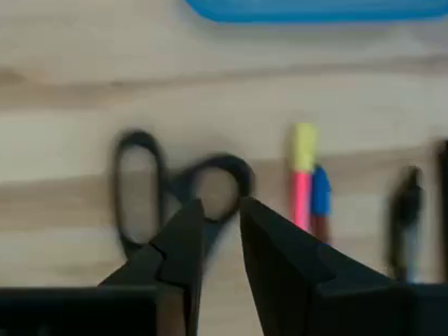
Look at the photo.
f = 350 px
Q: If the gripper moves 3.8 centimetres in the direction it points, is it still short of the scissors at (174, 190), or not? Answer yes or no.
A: Yes.
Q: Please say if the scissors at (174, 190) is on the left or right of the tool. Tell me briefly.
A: The scissors at (174, 190) lies to the gripper's left.
